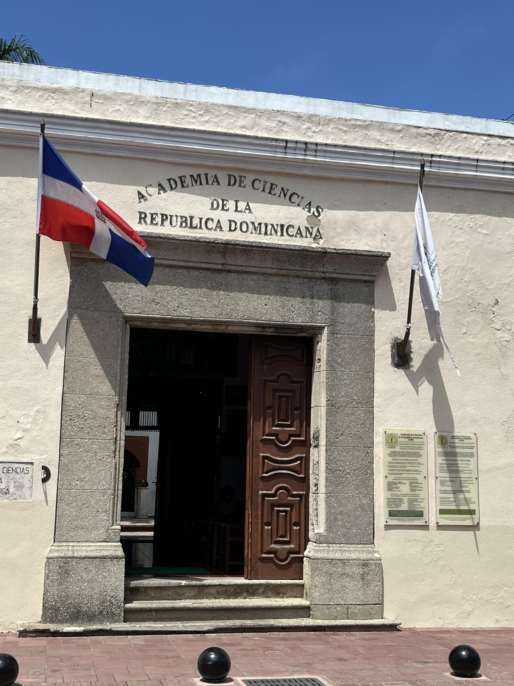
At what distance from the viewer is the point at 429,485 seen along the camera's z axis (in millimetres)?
9126

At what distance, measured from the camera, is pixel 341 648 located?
770 centimetres

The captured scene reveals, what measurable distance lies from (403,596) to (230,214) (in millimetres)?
4293

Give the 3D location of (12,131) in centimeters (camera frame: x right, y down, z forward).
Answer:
(-235, -203, 836)

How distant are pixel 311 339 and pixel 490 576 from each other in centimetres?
313

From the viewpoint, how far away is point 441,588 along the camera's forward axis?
901cm

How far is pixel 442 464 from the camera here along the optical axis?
9166 mm

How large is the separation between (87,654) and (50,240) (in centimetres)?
384

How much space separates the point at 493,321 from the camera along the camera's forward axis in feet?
31.4

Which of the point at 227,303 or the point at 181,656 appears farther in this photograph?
the point at 227,303

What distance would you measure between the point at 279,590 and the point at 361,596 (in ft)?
2.73

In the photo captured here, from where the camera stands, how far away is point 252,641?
309 inches

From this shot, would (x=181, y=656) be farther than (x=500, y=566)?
No

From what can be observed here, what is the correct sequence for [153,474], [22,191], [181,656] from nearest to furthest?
[181,656], [22,191], [153,474]

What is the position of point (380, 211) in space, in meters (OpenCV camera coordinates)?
(1.33, -1.42, 9.40)

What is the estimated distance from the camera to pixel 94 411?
27.4ft

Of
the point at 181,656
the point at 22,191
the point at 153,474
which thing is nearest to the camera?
the point at 181,656

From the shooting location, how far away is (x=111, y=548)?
26.9 ft

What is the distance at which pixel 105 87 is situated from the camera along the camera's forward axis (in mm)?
9757

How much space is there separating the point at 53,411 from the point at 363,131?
14.6ft

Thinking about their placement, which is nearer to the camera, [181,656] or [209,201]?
[181,656]

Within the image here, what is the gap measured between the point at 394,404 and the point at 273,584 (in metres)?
2.23

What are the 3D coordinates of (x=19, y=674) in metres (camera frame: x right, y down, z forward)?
(-1.72, 2.41, 6.31)
